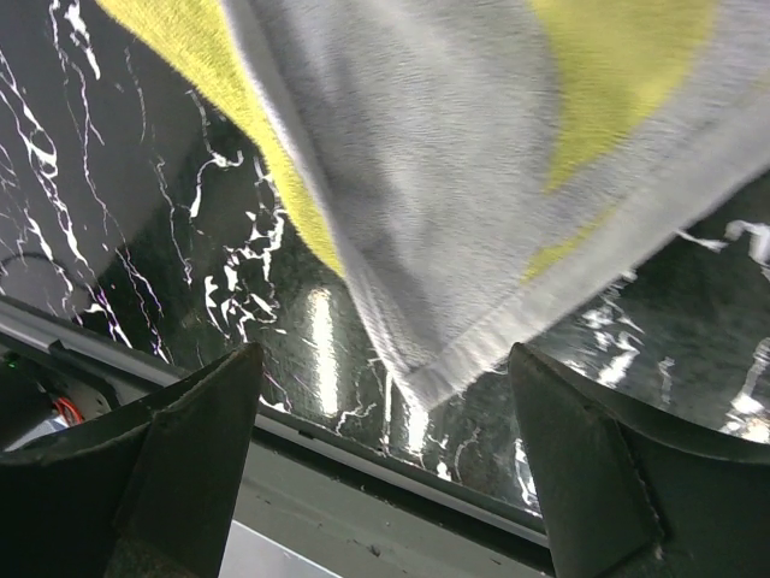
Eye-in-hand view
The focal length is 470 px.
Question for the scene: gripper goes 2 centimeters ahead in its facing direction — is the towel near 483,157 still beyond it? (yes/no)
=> Yes.
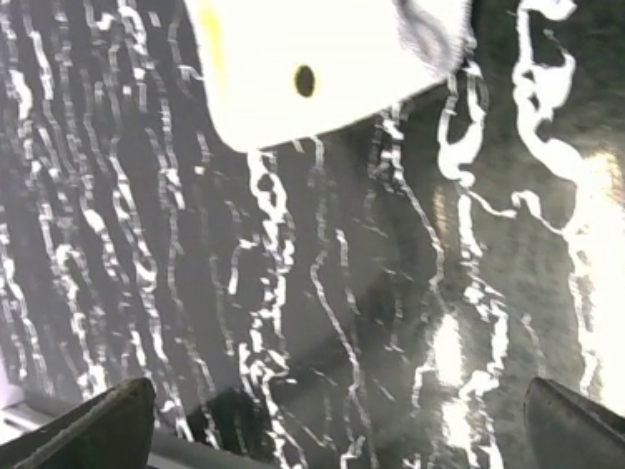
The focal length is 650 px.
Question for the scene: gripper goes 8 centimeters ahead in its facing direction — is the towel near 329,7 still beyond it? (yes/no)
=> Yes.
